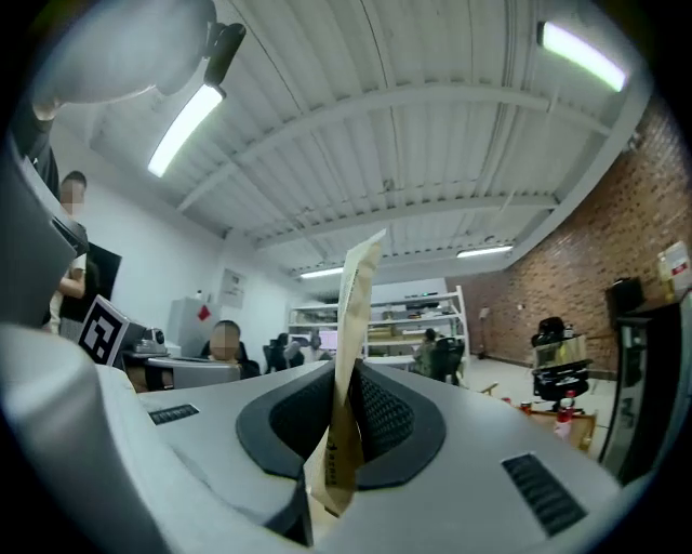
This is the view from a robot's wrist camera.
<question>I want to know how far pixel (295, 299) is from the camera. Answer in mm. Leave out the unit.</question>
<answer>5481</answer>
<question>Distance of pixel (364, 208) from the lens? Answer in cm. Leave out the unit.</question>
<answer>276.4</answer>
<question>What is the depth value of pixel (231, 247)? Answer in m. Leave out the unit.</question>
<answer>3.168</answer>
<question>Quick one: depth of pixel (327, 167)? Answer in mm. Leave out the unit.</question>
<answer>2009</answer>
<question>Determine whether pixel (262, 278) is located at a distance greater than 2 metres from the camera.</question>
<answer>yep</answer>
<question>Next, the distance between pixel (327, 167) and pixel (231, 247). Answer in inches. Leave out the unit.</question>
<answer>104.2</answer>
